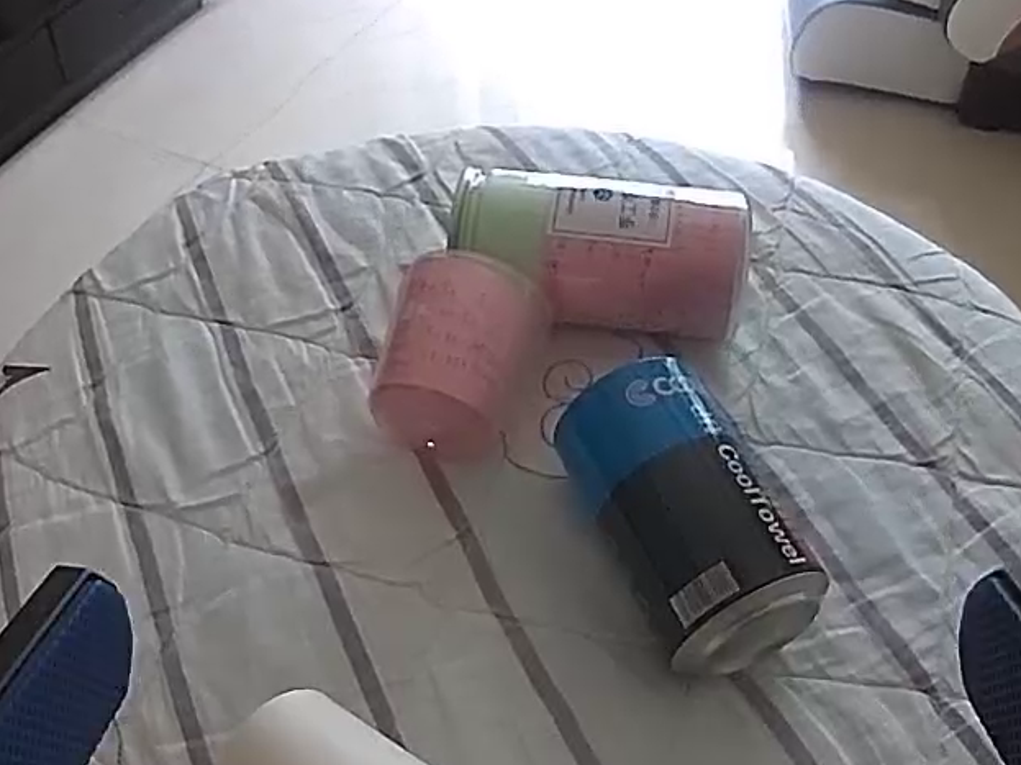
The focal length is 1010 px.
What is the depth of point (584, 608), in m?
0.376
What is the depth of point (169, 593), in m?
0.374
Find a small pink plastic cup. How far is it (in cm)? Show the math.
Position in the image: (456, 354)
Opposite edges: (409, 450), (494, 262)
Apparent size = √((494 − 409)² + (450 − 262)²) = 206 px
Physical size ≈ 8.7 cm
Distance = focal length × physical size ÷ apparent size = 1010 × 8.7 ÷ 206 = 42.7 cm
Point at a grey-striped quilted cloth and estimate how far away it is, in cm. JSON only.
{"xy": [267, 518], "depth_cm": 40.2}
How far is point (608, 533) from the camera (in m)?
0.363
